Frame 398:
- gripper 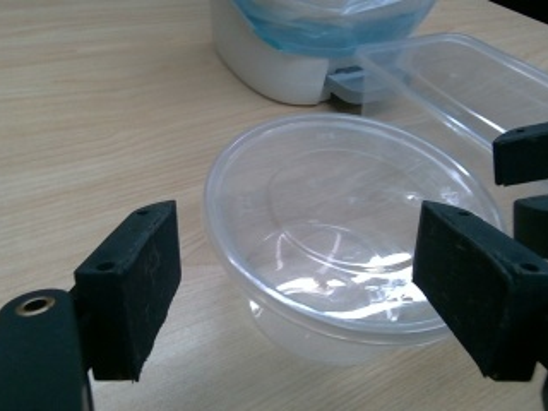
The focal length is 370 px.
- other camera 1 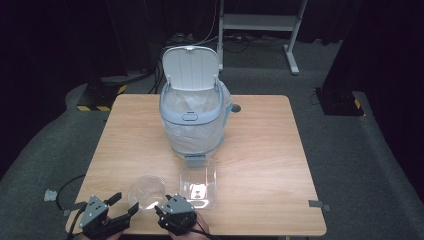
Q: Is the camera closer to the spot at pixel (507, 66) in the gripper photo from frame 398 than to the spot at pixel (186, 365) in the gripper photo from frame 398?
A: no
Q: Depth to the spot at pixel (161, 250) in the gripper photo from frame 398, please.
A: roughly 8.6cm
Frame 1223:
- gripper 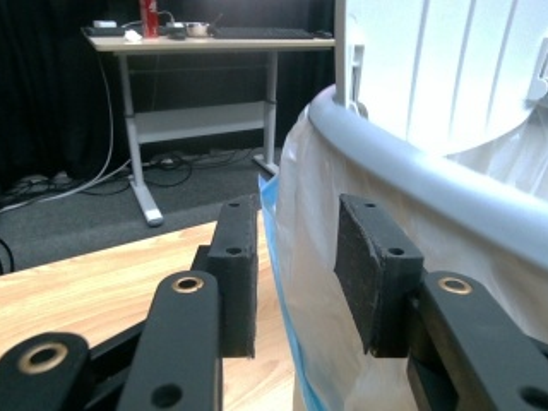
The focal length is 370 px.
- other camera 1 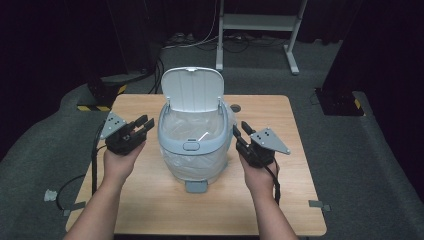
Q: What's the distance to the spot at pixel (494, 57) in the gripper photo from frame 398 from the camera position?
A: roughly 28.9cm
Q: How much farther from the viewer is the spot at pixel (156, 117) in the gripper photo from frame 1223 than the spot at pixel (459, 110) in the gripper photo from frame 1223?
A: roughly 157.5cm
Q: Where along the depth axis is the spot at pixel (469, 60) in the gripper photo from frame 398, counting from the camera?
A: roughly 29.8cm
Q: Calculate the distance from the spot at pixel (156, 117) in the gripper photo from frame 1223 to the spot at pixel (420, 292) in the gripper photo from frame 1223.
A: roughly 185.2cm
